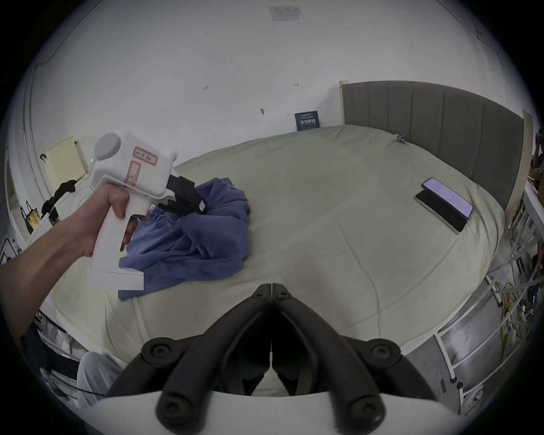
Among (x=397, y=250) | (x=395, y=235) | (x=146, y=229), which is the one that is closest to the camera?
(x=397, y=250)

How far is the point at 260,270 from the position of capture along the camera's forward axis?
23.7cm

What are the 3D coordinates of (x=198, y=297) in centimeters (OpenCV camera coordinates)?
(-11.5, 12.4, 21.4)

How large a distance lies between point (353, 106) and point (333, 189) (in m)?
0.845

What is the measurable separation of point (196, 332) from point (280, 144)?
76.5 centimetres

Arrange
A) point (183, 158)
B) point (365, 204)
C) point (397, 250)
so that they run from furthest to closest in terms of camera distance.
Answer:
point (183, 158) > point (365, 204) > point (397, 250)

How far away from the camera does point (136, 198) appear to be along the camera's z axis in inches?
6.14

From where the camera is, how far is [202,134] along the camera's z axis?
0.988 metres

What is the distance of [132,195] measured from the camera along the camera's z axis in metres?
0.151

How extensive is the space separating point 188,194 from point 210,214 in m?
0.066

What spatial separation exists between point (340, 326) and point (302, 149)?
0.600m

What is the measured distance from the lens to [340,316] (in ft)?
0.528

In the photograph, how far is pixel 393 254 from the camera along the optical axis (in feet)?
0.661

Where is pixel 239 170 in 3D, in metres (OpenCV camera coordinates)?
(-0.118, -0.172, 0.556)

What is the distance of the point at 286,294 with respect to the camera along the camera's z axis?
0.090 m

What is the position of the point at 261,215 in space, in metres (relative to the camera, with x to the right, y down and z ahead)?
(-0.023, -0.005, 0.334)

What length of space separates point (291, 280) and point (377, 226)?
180mm

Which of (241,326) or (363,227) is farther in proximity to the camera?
(363,227)

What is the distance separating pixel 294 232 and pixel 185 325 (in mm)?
237

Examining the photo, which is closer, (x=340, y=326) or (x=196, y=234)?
(x=340, y=326)

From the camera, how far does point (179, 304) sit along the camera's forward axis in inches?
8.15

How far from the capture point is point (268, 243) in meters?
0.273

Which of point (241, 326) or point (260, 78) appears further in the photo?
point (260, 78)
